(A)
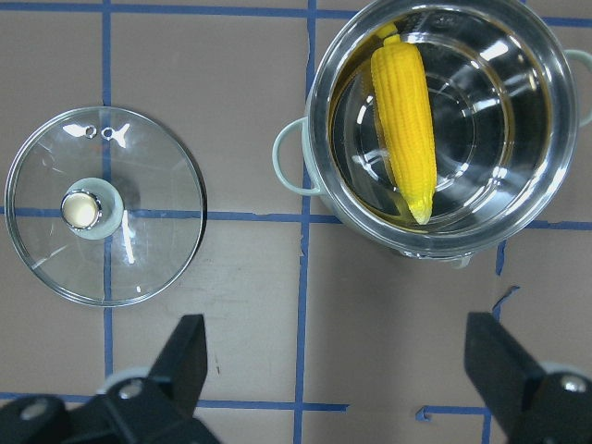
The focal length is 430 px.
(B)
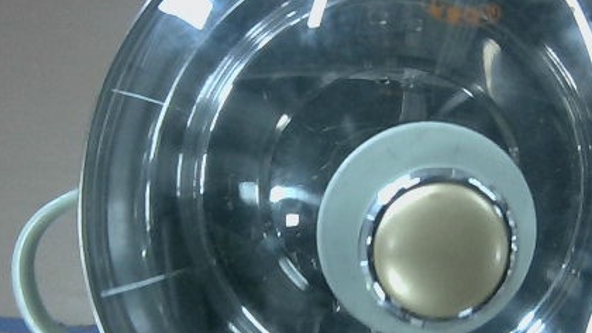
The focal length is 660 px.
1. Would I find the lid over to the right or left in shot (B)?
right
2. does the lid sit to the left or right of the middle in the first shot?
left
